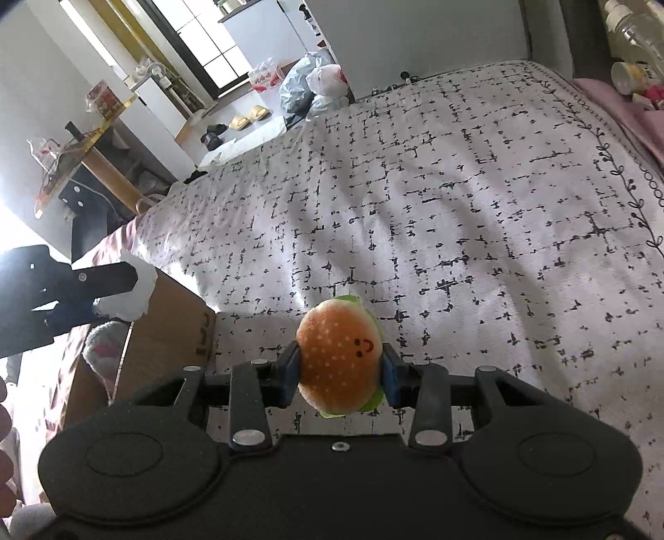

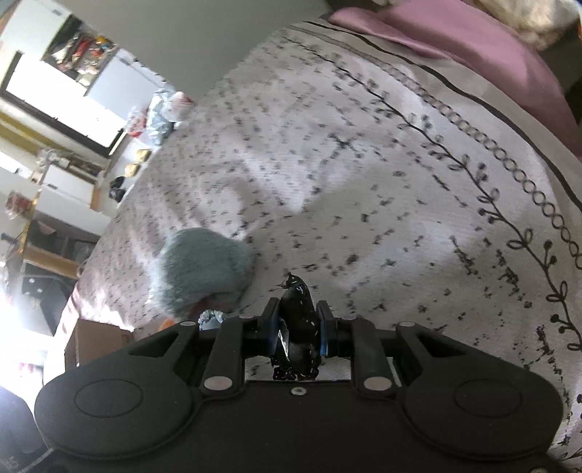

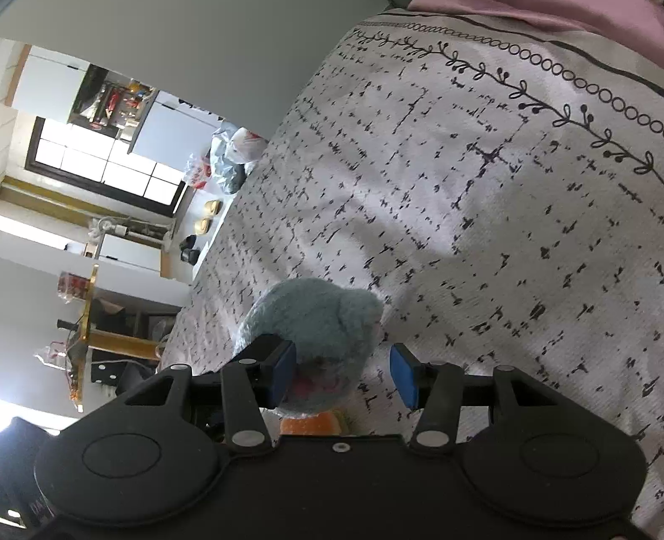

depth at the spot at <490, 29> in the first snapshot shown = 34.7 inches.
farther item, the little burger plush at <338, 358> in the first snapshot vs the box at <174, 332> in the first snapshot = The box.
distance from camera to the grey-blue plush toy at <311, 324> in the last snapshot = 5.5 inches.
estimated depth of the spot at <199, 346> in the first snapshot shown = 10.6 inches.
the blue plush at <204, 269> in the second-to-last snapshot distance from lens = 8.1 inches.
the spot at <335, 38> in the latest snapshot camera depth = 41.9 inches.
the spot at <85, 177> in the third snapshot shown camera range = 87.1 inches.
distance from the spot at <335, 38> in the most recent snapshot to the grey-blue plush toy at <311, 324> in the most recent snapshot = 53.7 inches.
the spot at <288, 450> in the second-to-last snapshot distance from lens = 1.5 inches.
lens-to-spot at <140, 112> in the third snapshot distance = 74.3 inches.
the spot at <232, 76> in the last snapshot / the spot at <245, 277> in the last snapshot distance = 41.1 inches.
